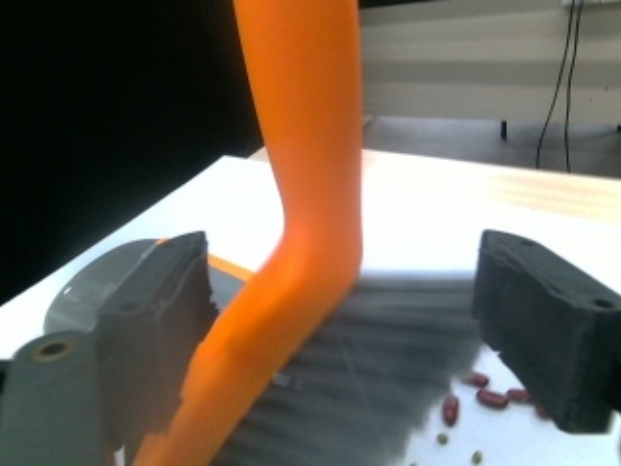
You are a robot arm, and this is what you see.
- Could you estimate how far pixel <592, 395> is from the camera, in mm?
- approx. 70 millimeters
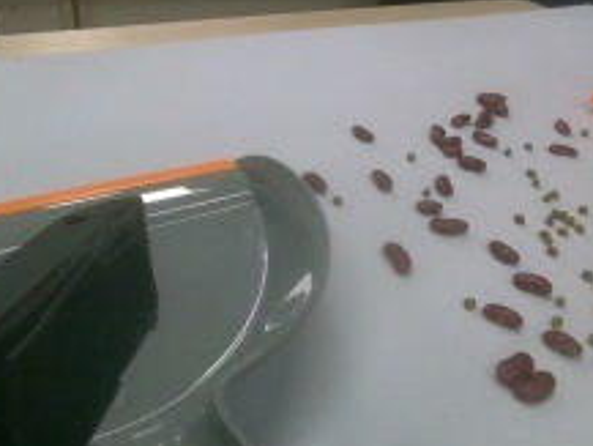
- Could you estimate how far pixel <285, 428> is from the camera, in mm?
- approx. 182 millimeters
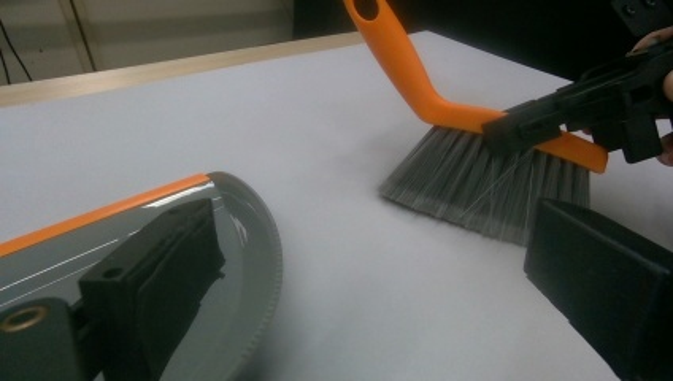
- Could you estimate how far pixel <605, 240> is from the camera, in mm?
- approx. 66 millimeters
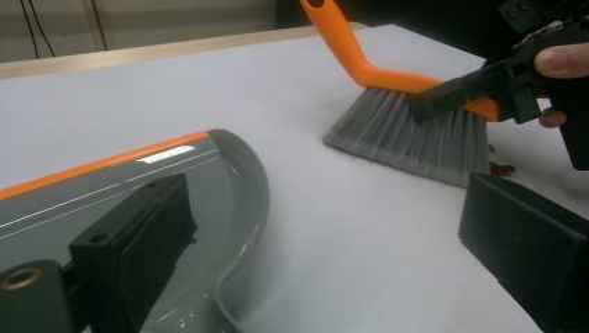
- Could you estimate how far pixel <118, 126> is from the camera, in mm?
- approx. 254 millimeters
